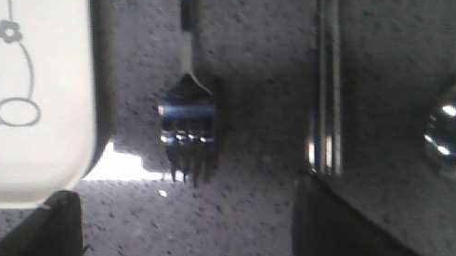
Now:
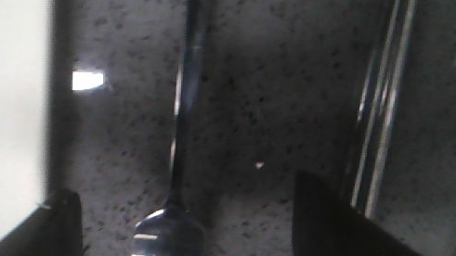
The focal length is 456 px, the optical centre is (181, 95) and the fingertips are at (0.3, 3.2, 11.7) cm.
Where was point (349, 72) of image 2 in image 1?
out of view
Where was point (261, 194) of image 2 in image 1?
[253, 77]
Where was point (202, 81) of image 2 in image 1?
out of view
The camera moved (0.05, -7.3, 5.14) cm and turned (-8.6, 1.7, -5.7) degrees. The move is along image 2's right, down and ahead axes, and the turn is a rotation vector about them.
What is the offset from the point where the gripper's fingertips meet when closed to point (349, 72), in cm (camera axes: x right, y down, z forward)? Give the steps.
Match in image 1: out of view, so can't triangulate
Estimated depth: about 15.0 cm
Right of the camera = (x - centre x) * depth / focal length = (349 - 181) * 15.0 / 456 = 5.5 cm
Down from the camera = (y - centre y) * depth / focal length = (72 - 95) * 15.0 / 456 = -0.8 cm
Offset = (right, down, depth) - fingertips = (5.5, -0.8, 15.0) - (0.3, 3.2, 11.7) = (5.2, -4.0, 3.3) cm
If I closed now, would that point be between the fingertips? no
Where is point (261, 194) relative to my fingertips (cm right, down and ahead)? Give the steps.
Match in image 1: (253, 77)
Lens distortion: small
Corrected for the turn = (253, 77) rotated by (8.6, -1.7, 5.7) degrees = (245, 15)
Parallax in y = 15 - 194 = -179 px
Pixels from centre = 15 - 95 = -80 px
Depth = (focal length * move down - pixels from centre * move ahead) / parallax = (456 * (-7.3) - (-80) * 5.14) / (-179) = (-3328.8 - (-411.2)) / (-179) = -2917.6 / (-179) = 16.3 cm
Right of the camera = (x - centre x) * depth / focal length = (261 - 181) * 16.3 / 456 = 2.9 cm
Down from the camera = (y - centre y) * depth / focal length = (194 - 95) * 16.3 / 456 = 3.5 cm
Offset = (right, down, depth) - fingertips = (2.9, 3.5, 16.3) - (0.3, 3.2, 11.7) = (2.6, 0.3, 4.6) cm
If I closed now, would that point be between the fingertips? no
